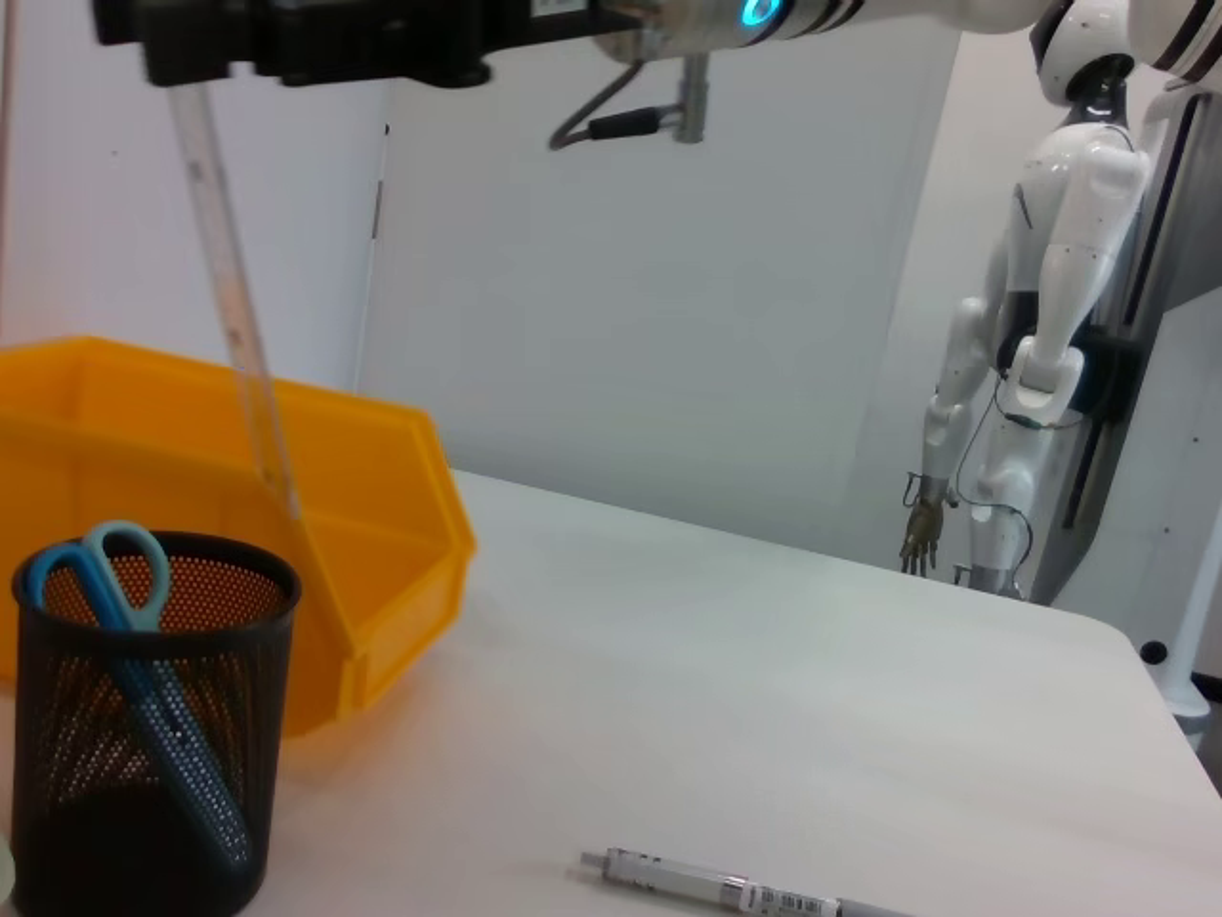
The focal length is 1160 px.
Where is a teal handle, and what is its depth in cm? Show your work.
Location: (142, 539)
Edges: (108, 521), (161, 614)
Apparent size = sqrt((161 - 108)^2 + (614 - 521)^2) = 107 px
Physical size: about 3.5 cm
Distance = focal length * physical size / apparent size = 1160 * 3.5 / 107 = 37.9 cm
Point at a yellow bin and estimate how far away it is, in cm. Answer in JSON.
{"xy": [125, 444], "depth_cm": 43.1}
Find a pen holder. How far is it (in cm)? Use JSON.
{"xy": [111, 797], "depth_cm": 34.1}
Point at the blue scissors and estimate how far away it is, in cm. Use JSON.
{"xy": [180, 749], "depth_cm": 34.2}
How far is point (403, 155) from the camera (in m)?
0.907
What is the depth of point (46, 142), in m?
0.539
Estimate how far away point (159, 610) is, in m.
0.383
